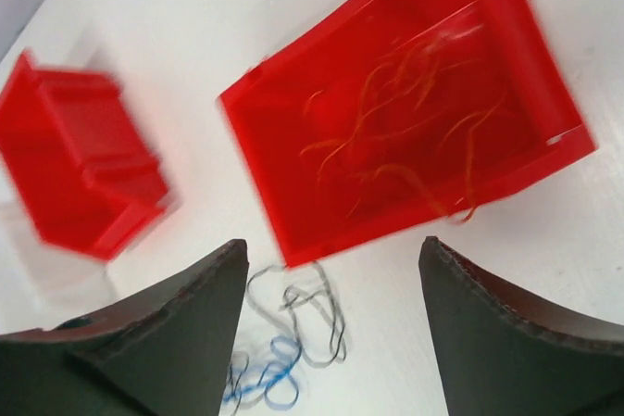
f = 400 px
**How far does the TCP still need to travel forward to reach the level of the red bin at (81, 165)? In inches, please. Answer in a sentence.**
The forward distance from the fingertips along the tool axis to the red bin at (81, 165) is 6.0 inches.

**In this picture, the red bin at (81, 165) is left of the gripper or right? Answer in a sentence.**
Aligning the TCP with the red bin at (81, 165) requires a shift to the left.

